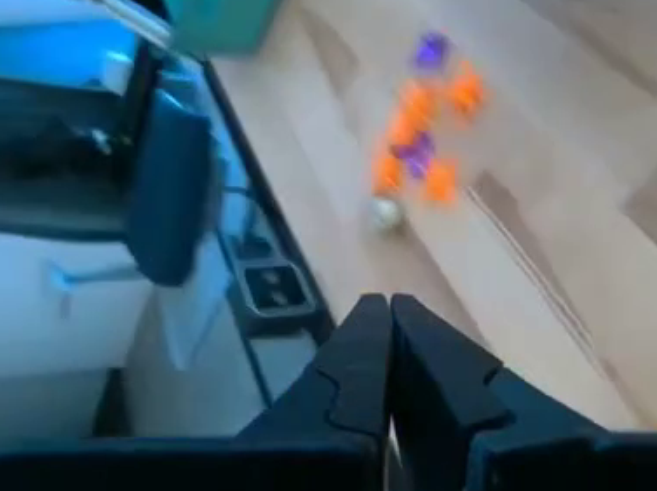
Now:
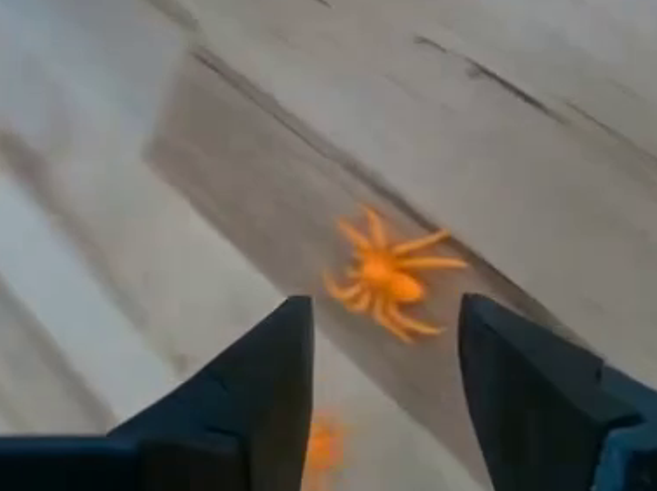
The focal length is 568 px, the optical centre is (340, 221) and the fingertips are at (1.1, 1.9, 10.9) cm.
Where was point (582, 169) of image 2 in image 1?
out of view
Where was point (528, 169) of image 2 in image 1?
out of view
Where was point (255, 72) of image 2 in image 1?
out of view
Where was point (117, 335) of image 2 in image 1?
[551, 337]
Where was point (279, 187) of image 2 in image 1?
out of view
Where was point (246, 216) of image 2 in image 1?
out of view
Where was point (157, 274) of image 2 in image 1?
[608, 298]
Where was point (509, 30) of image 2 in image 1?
out of view
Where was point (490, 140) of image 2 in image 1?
out of view
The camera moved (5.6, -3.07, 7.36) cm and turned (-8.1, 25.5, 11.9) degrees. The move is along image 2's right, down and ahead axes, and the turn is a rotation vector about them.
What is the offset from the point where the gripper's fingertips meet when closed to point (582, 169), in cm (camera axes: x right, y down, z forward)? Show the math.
Match in image 1: out of view, so can't triangulate
Depth by eye ≈ 10.8 cm
Right of the camera = (x - centre x) × depth / focal length = (582 - 340) × 10.8 / 568 = 4.6 cm
Down from the camera = (y - centre y) × depth / focal length = (169 - 221) × 10.8 / 568 = -1.0 cm
Offset = (right, down, depth) - fingertips = (4.6, -1.0, 10.8) - (1.1, 1.9, 10.9) = (3.5, -2.9, -0.1) cm
Between the fingers? no
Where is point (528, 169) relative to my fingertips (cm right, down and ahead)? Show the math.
Match in image 1: out of view, so can't triangulate
Depth by eye ≈ 11.3 cm
Right of the camera = (x - centre x) × depth / focal length = (528 - 340) × 11.3 / 568 = 3.7 cm
Down from the camera = (y - centre y) × depth / focal length = (169 - 221) × 11.3 / 568 = -1.0 cm
Offset = (right, down, depth) - fingertips = (3.7, -1.0, 11.3) - (1.1, 1.9, 10.9) = (2.6, -2.9, 0.4) cm
Between the fingers? no
